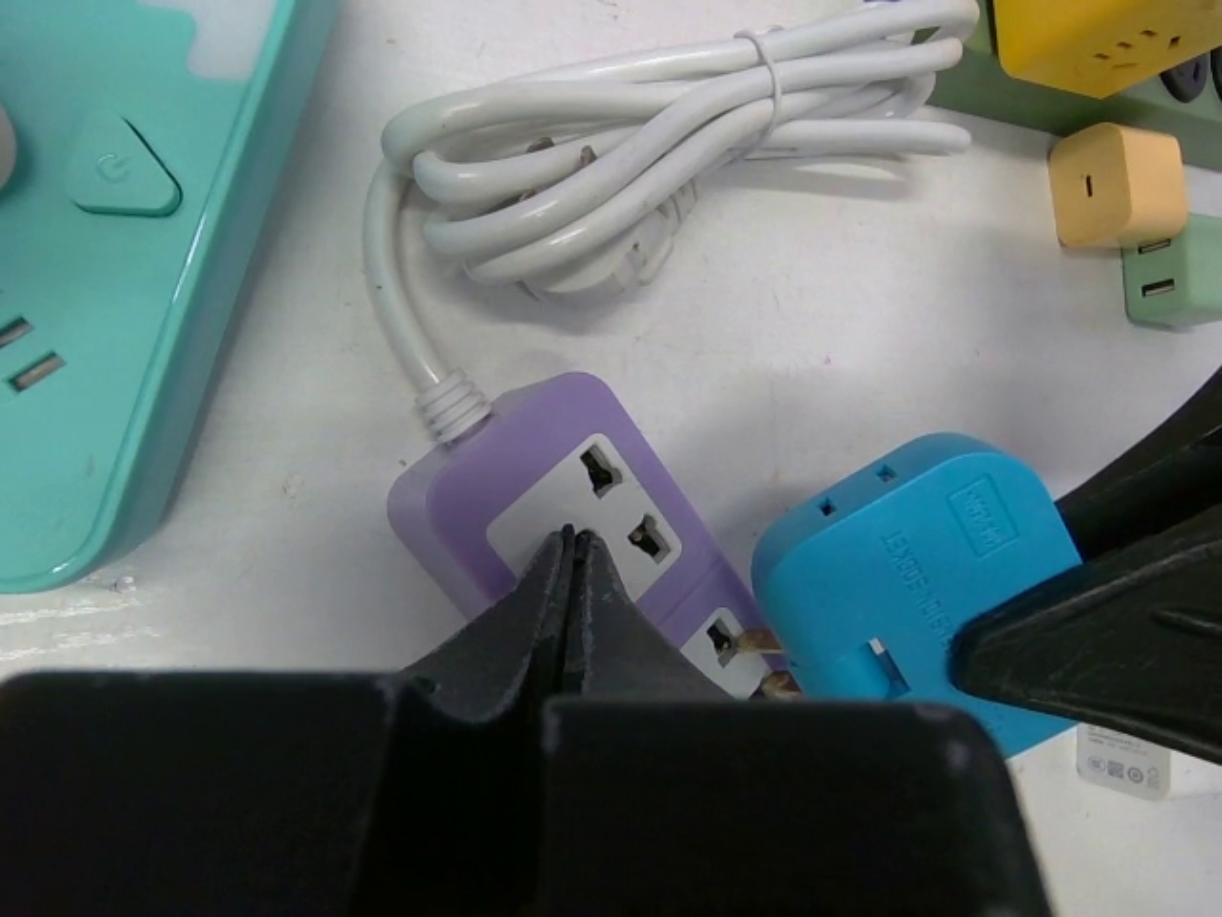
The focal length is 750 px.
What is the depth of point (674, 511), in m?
0.17
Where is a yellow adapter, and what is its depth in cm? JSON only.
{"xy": [1117, 176], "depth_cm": 26.9}
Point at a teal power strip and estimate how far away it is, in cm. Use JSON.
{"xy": [138, 191], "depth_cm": 10.9}
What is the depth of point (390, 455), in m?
0.17
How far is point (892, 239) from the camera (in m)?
0.25
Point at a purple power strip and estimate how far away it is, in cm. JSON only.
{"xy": [447, 497], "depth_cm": 14.1}
